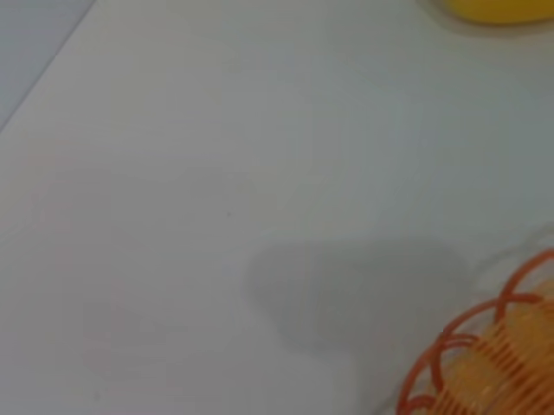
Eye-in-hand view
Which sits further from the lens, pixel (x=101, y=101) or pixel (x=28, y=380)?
pixel (x=101, y=101)
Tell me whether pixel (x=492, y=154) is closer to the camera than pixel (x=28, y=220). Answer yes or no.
yes
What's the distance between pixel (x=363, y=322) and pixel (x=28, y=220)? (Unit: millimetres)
about 224 mm
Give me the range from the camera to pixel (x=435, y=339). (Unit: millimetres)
about 242 mm
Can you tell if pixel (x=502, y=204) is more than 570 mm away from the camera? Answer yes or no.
no
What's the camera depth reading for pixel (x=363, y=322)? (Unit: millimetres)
about 255 mm
